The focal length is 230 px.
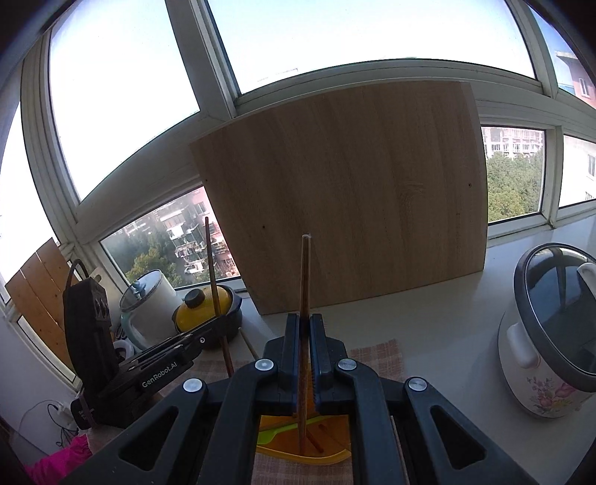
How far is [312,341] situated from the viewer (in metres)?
0.097

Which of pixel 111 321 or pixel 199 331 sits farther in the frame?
pixel 111 321

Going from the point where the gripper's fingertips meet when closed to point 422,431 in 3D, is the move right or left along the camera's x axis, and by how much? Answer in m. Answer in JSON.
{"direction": "right", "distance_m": 0.034}

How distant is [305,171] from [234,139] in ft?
0.455

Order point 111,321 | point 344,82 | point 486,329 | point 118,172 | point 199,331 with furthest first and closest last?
1. point 111,321
2. point 118,172
3. point 344,82
4. point 486,329
5. point 199,331

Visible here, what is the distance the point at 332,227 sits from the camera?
41.0 centimetres

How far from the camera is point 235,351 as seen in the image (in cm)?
45.7

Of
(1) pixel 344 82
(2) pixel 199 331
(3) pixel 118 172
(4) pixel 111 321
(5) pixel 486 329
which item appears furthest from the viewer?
(4) pixel 111 321

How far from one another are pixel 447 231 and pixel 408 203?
0.355ft

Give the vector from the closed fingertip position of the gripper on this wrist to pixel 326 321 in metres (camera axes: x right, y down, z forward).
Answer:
(0.055, 0.093, 0.329)

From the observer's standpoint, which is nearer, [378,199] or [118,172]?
[378,199]

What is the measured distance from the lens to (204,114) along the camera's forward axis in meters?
0.349

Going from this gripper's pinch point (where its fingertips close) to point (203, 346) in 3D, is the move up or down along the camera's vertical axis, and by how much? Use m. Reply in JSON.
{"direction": "down", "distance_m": 0.041}

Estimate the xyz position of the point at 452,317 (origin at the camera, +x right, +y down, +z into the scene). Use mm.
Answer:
(291, 111, 358)

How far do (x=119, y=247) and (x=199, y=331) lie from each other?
712 mm

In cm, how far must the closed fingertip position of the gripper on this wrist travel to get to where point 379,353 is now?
29.3

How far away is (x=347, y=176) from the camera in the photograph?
36.4 centimetres

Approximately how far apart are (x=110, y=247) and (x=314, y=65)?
0.852 m

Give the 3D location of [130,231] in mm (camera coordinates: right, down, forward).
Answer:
(-542, -88, 586)

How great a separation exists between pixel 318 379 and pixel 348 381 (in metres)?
0.011

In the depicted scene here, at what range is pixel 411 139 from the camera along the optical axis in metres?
0.317

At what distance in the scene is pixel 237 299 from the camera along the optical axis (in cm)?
48.0

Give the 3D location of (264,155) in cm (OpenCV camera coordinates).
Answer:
(-6.1, -17.7, 36.1)

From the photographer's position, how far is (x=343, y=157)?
0.349 meters

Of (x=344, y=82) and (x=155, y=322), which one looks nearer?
(x=344, y=82)

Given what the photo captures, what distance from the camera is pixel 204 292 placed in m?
0.488

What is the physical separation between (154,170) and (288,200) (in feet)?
1.064
